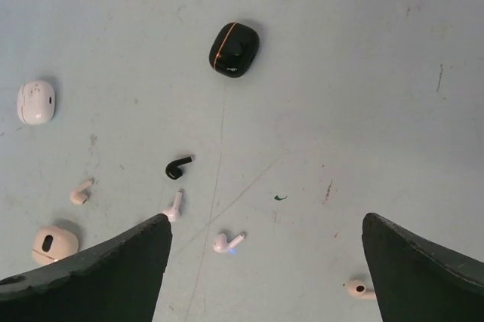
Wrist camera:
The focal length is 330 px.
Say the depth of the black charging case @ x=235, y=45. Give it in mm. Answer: 319
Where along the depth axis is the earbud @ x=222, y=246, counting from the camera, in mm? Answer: 313
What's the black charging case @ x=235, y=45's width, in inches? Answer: 1.7
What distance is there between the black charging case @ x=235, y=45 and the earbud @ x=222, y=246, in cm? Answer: 19.7
